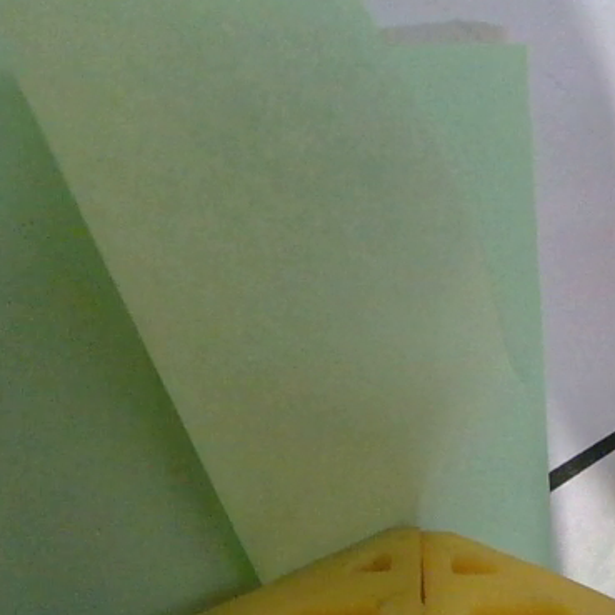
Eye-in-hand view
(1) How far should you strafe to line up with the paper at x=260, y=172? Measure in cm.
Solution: left by 1.6 cm
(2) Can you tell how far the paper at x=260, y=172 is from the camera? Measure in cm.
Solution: 6.9 cm
